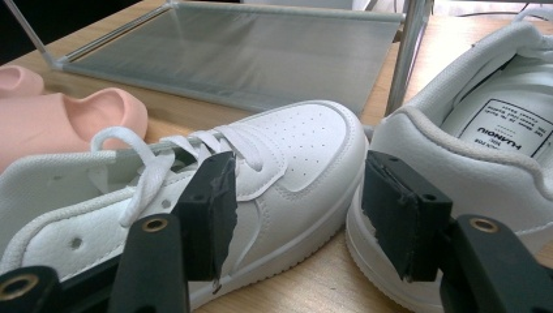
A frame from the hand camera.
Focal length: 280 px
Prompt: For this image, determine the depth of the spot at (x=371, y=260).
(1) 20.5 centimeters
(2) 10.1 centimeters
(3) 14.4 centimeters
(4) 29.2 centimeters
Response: 3

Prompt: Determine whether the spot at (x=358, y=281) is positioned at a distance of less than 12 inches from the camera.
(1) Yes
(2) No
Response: 1

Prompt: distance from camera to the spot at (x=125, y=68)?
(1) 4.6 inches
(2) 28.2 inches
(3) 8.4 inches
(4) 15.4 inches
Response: 4

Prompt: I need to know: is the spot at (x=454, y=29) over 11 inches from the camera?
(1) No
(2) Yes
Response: 2

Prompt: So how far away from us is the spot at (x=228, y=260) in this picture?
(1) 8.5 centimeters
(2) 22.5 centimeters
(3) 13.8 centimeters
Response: 3

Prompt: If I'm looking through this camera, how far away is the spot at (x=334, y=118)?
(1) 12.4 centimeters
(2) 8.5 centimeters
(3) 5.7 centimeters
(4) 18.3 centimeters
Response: 4

